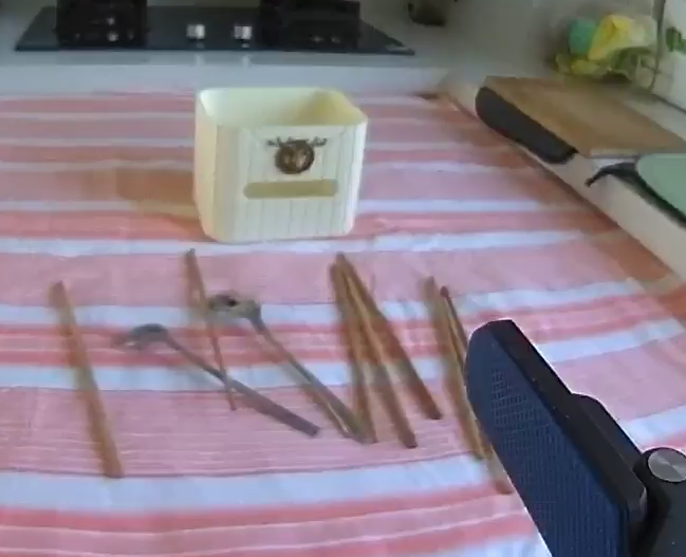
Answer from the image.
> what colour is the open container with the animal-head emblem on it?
It's a pale cream yellow.
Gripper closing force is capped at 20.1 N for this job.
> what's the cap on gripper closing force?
The closing force is capped at 20.1 N.
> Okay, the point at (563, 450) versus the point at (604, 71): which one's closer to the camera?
the point at (563, 450)
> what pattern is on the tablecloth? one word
Striped
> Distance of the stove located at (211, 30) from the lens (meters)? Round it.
1.19 meters
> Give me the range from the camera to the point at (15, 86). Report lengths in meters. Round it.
0.92 meters
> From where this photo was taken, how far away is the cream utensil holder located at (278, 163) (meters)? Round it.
0.62 meters
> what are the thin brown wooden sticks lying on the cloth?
They look like wooden chopsticks.
